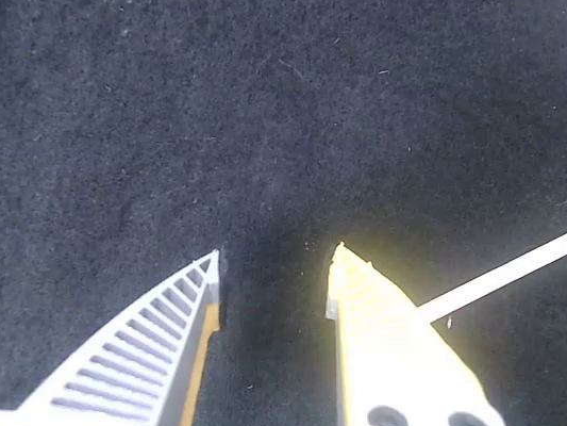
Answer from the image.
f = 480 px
Which of point (382,407) and point (444,94) is at the front, depth-wise? point (382,407)
Report the depth value at point (240,76). [metres] A rough figure will do. Just the number. 0.15
What's the camera's distance to point (276,140)? [metres] A rough figure will do. Just the number. 0.15
How far apart are point (240,76) and point (444,94) in real space, point to point? [metres] A rough figure will do. Just the number. 0.07
